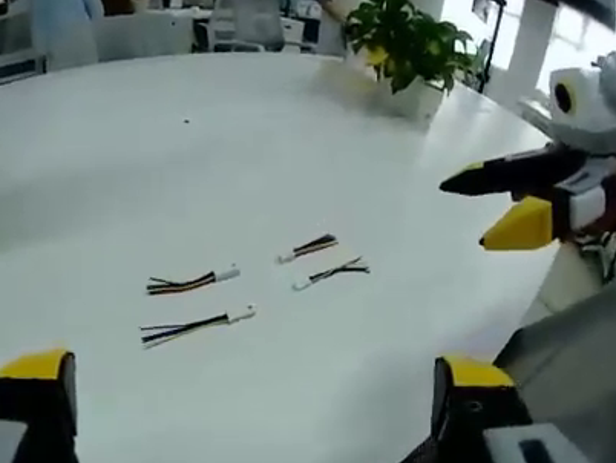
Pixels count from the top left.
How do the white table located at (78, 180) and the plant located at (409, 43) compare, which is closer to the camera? The white table
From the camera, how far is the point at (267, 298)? Approximately 30.1 centimeters
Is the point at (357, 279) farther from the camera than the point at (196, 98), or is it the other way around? The point at (196, 98)
